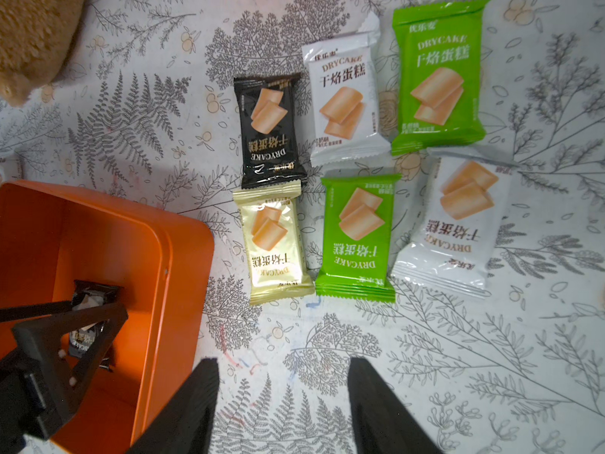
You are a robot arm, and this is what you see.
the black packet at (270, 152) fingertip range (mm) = 139
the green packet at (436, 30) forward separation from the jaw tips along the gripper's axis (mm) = 129
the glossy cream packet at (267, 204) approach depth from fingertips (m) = 0.111
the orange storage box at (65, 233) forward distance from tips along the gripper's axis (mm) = 174
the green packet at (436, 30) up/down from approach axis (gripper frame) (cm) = up 11.9
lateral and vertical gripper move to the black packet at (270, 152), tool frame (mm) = left 11, up 50
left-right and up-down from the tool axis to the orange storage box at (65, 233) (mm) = left 233, down 39
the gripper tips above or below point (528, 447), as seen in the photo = above
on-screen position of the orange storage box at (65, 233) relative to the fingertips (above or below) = above
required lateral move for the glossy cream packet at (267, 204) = left
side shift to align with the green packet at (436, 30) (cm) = right 9.3
